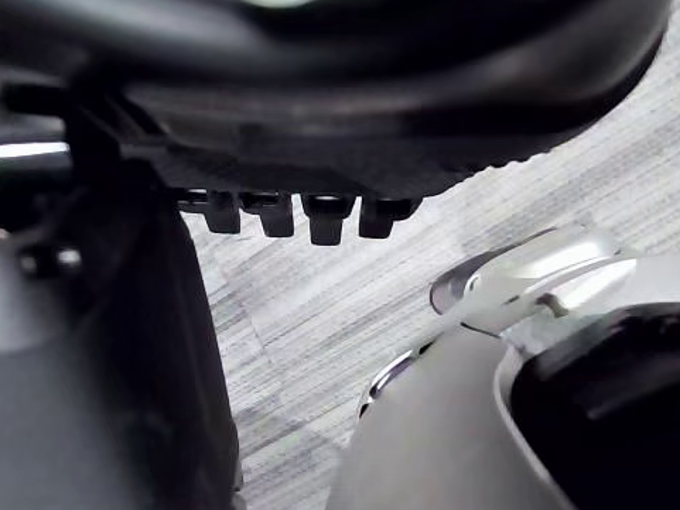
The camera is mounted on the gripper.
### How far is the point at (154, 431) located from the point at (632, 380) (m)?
0.137 m

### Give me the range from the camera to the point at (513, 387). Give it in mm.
140 mm

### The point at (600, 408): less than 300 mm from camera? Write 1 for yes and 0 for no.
1

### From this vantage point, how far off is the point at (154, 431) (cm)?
6.2 cm

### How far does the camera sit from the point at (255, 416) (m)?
0.729 m

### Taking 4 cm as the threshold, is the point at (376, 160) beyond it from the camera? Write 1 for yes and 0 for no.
1

